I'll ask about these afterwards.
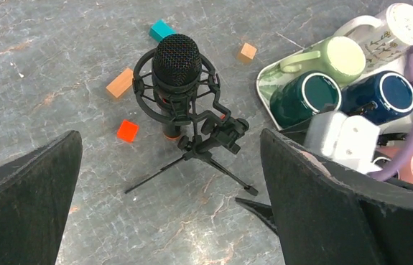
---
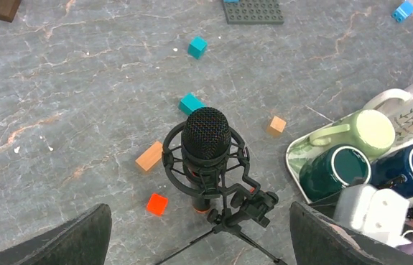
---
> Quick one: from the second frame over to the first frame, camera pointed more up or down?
down
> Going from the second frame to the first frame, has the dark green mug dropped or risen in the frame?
risen
